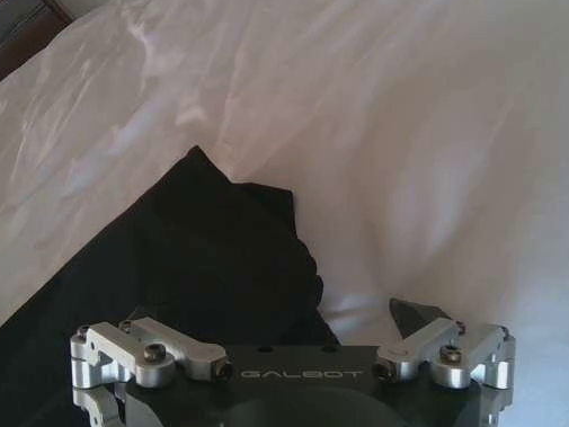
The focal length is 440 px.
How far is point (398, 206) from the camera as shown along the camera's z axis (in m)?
0.235

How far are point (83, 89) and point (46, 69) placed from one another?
0.533 metres

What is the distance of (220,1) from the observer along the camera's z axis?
60.6 cm

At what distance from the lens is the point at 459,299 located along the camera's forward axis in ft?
0.626

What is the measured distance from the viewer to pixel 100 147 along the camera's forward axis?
506 mm

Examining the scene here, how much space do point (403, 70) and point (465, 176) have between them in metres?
0.106

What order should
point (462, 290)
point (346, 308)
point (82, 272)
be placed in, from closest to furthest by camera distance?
point (462, 290) → point (346, 308) → point (82, 272)

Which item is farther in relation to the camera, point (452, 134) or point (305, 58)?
point (305, 58)

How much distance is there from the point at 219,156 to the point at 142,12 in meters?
0.659

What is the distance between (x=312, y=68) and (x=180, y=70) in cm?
21.8

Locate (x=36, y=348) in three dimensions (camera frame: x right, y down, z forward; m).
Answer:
(-0.168, 0.092, 0.293)

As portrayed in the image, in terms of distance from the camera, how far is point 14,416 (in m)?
0.271

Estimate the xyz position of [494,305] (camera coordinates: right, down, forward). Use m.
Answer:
(0.084, 0.037, 0.182)

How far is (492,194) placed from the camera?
20.7 centimetres

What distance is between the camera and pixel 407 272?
0.695ft

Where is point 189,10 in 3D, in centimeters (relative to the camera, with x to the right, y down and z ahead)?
(-14.4, -31.0, 66.2)

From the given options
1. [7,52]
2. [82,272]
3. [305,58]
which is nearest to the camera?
[82,272]

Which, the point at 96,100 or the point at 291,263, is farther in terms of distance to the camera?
the point at 96,100

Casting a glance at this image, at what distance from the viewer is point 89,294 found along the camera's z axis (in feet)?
0.986

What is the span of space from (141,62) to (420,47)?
495mm

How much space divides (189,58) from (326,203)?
0.341 metres

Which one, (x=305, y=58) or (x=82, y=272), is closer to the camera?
(x=82, y=272)

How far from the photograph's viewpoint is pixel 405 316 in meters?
0.193
